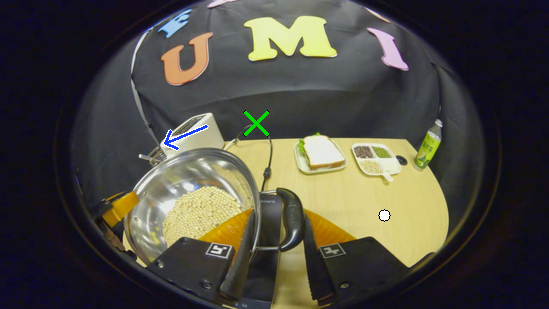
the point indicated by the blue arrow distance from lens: 305mm.
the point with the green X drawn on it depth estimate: 637mm.
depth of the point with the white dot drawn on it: 227mm.
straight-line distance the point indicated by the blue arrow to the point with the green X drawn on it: 426mm.
